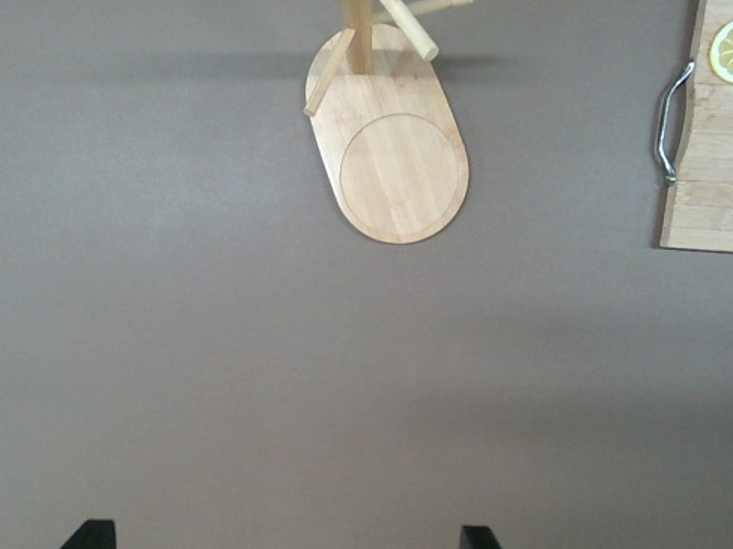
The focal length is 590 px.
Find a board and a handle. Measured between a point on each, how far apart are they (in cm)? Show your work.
Board: pixel (386, 128), depth ≈ 58.1 cm
Handle: pixel (690, 66), depth ≈ 55.0 cm
Difference in the image plane ≈ 29.1 cm
Depth difference = 58.1 − 55.0 = 3.1 cm
Distance = √(difference in the image plane² + depth difference²) = √(29.1² + 3.1²) = 29.3 cm
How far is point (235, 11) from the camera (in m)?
0.583
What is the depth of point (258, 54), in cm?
58.8
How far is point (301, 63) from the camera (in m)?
0.586
